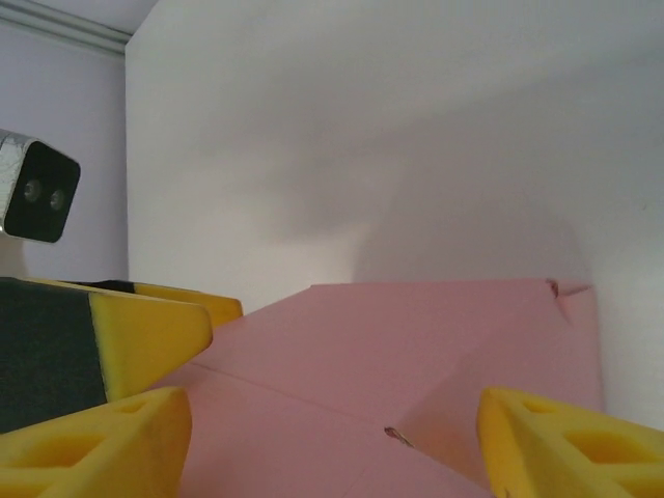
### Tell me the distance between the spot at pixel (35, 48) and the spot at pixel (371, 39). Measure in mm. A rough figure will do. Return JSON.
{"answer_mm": 638}

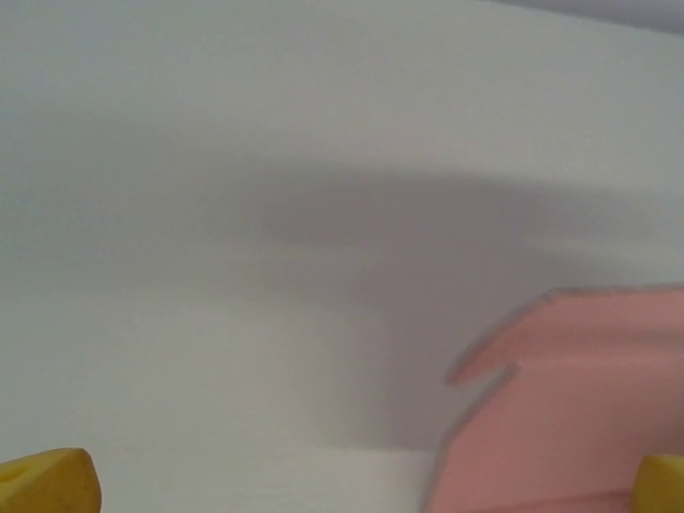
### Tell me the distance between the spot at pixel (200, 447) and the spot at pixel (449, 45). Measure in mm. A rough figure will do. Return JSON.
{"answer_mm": 356}

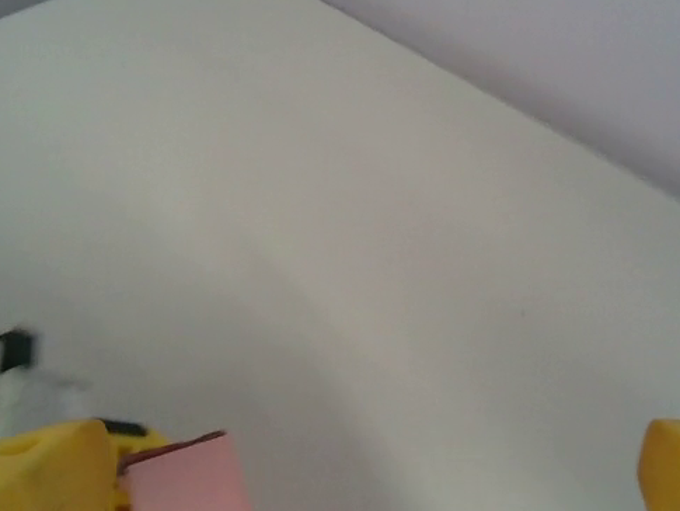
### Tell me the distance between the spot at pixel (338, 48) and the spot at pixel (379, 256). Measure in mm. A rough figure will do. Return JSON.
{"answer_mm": 265}

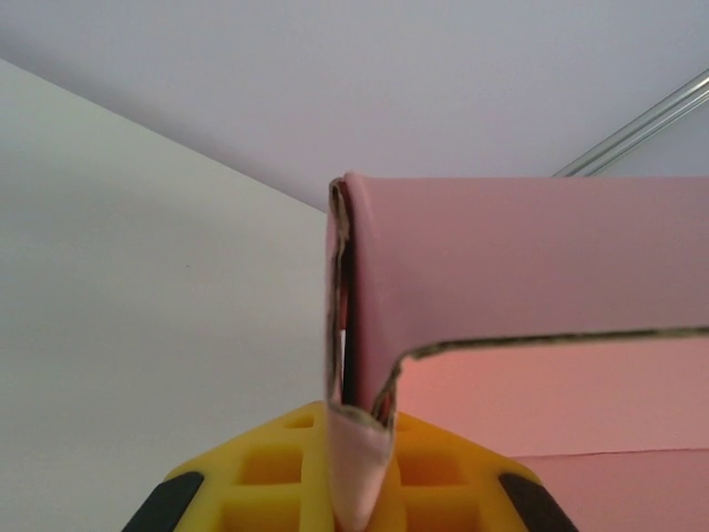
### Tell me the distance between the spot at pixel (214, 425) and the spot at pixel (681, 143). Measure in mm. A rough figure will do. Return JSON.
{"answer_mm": 796}

